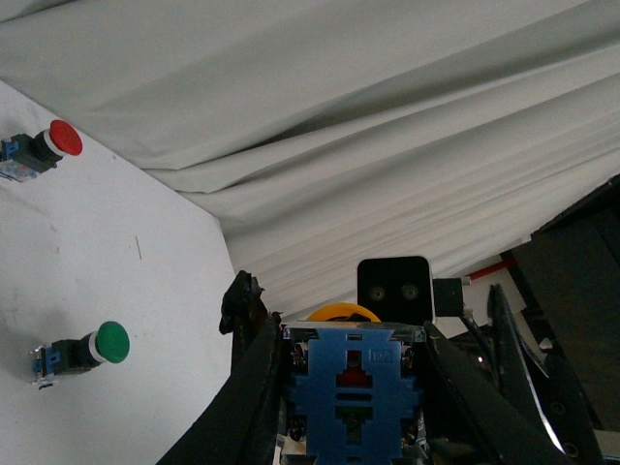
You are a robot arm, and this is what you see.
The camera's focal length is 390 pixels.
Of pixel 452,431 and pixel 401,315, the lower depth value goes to pixel 452,431.
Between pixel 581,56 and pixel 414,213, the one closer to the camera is pixel 581,56.
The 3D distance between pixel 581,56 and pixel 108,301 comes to 84.5 cm.
